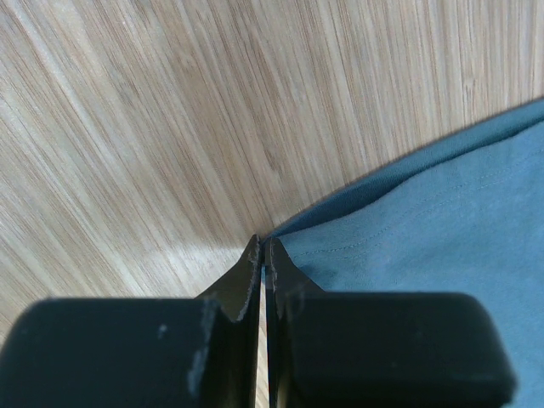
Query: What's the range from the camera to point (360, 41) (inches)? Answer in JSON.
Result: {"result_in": 4.9}
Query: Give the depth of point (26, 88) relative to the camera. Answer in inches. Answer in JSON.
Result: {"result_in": 4.3}
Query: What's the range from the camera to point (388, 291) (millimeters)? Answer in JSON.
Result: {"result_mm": 181}
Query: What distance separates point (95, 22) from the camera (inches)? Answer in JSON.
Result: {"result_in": 4.2}
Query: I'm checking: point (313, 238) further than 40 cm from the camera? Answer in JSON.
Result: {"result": false}
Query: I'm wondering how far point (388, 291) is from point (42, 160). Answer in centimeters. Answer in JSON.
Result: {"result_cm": 17.0}
